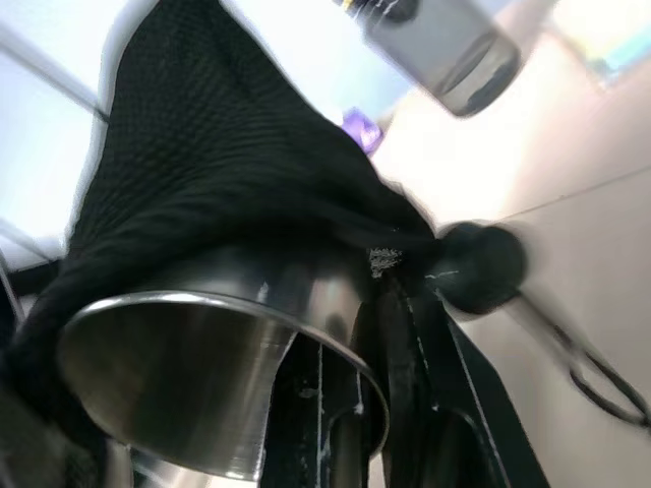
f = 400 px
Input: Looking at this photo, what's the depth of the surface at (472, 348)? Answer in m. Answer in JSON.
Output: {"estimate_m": 0.066}
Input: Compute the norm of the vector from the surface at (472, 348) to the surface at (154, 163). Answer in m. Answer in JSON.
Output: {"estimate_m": 0.066}
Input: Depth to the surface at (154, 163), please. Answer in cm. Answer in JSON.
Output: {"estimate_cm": 7.6}
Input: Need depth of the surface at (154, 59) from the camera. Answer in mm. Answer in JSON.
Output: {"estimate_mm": 86}
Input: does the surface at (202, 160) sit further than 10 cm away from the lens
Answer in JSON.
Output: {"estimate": false}
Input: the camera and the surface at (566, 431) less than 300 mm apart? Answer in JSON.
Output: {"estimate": true}
